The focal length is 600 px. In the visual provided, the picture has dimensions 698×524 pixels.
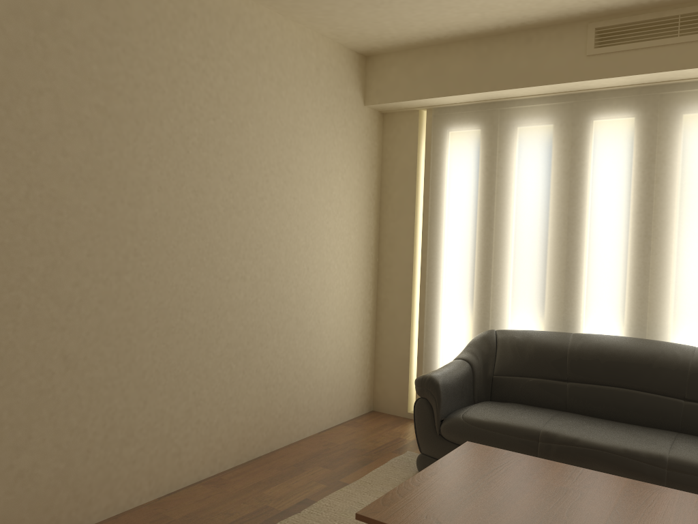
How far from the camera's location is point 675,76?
3.83 metres

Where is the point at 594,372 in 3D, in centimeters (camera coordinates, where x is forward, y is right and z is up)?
(386, 156, -71)

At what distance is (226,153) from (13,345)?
164 cm

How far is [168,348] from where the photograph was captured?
3.44 meters

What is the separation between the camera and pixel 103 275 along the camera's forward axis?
3.08 meters

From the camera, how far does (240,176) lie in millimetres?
3852

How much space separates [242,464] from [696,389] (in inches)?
111

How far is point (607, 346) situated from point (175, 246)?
2764 mm

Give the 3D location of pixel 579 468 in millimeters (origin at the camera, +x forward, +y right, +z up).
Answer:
(2800, 1069, -955)

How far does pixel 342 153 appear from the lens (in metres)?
4.76

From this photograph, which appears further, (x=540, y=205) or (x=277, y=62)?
(x=540, y=205)

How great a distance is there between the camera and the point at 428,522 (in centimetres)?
221

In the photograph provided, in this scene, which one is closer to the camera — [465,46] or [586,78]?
[586,78]

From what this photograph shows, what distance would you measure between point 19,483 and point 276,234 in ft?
6.88

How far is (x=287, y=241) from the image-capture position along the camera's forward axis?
4260 mm

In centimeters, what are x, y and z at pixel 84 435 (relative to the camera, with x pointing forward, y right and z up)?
(304, -133, -87)

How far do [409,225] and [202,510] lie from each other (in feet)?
9.10

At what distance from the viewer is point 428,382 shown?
385cm

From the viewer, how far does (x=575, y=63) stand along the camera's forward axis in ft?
13.2

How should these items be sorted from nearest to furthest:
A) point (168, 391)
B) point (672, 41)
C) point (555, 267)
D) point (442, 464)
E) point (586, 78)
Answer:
point (442, 464) < point (168, 391) < point (672, 41) < point (586, 78) < point (555, 267)

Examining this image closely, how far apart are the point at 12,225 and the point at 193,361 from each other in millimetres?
1310

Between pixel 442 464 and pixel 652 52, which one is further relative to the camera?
pixel 652 52

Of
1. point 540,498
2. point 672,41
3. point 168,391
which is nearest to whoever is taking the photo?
point 540,498
